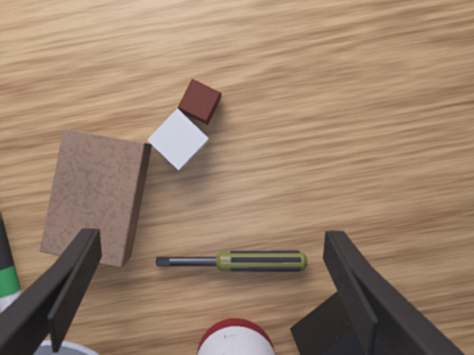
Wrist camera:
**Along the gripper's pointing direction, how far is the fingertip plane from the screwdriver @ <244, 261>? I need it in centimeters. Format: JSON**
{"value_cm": 12.1}

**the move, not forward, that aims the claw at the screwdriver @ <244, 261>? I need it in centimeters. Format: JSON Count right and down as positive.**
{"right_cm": 2.3, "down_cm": 8.8}

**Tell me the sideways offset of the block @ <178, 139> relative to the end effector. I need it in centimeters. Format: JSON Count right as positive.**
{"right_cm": -2.3}

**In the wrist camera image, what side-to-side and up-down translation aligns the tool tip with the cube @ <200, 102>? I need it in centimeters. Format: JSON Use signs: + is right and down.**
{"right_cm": -0.8, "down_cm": -1.8}

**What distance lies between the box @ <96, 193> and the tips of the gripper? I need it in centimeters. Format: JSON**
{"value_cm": 15.1}

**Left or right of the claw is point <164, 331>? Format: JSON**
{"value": "left"}

